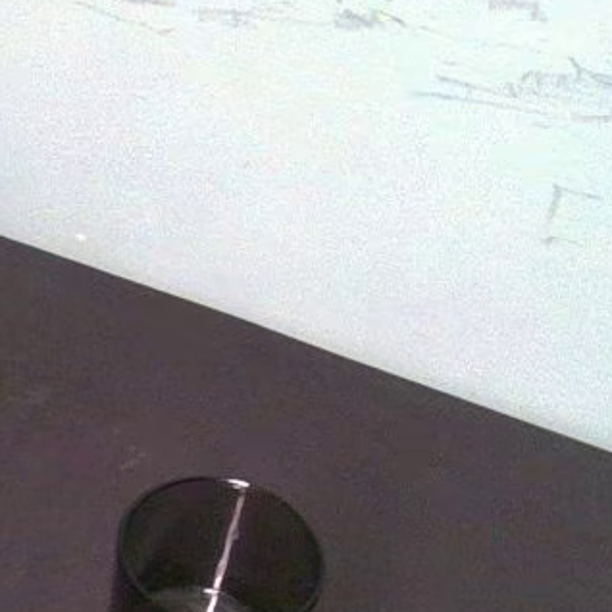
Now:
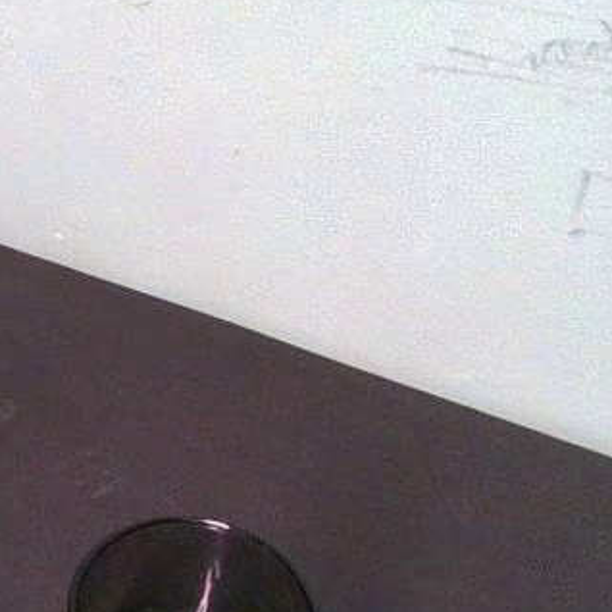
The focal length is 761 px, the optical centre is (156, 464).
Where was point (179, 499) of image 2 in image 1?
[200, 471]
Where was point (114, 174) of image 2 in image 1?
[135, 182]
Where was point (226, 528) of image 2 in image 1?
[246, 486]
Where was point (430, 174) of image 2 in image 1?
[421, 186]
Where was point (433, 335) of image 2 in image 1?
[423, 331]
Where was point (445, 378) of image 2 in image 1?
[433, 369]
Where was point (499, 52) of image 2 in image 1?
[482, 82]
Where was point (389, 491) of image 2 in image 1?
[382, 467]
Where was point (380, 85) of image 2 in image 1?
[377, 108]
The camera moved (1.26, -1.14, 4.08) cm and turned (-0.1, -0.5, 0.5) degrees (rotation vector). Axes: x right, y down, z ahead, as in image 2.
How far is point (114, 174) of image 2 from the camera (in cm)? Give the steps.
Same point in image 1: (135, 182)
Lens distortion: small
Without the rotation = (135, 182) rotated by (0.1, 0.5, -0.5) degrees = (139, 181)
Disparity in x = 139 - 114 = 25 px
Pixels from centre = 139 - 156 = -17 px
Depth = (focal length · move right - pixels from centre · move ahead) / disparity = (761 · 1.26 - (-17) · 4.08) / 25 = (958.86 - (-69.36)) / 25 = 1028.22 / 25 = 41.1 cm
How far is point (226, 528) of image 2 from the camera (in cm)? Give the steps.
Same point in image 1: (246, 486)
Lens distortion: small
Without the rotation = (246, 486) rotated by (0.1, 0.5, -0.5) degrees = (253, 484)
Disparity in y = 484 - 528 = -44 px
Pixels from centre = 484 - 464 = 20 px
Depth = (focal length · move down - pixels from centre · move ahead) / disparity = (761 · (-1.14) - 20 · 4.08) / (-44) = (-867.54 - 81.6) / (-44) = -949.14 / (-44) = 21.6 cm
